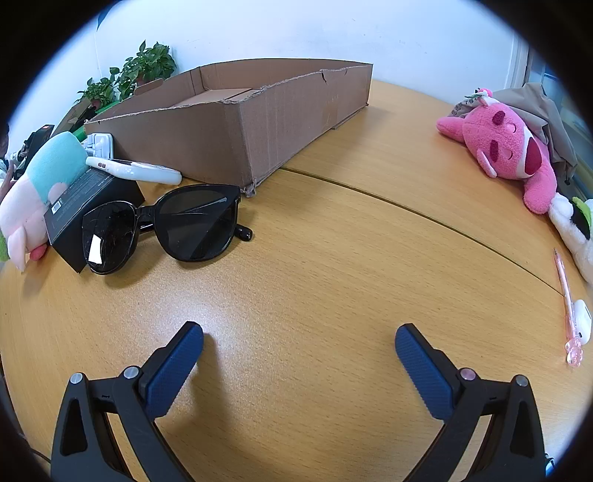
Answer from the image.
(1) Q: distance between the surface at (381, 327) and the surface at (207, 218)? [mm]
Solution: ~125 millimeters.
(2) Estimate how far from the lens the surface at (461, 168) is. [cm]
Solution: ~22.9 centimeters.
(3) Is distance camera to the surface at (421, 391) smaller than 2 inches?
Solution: Nope.
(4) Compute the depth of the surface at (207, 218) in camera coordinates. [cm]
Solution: ~14.0 centimeters.
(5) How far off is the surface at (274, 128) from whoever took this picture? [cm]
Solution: ~15.7 centimeters.
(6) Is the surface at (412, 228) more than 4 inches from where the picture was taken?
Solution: Yep.
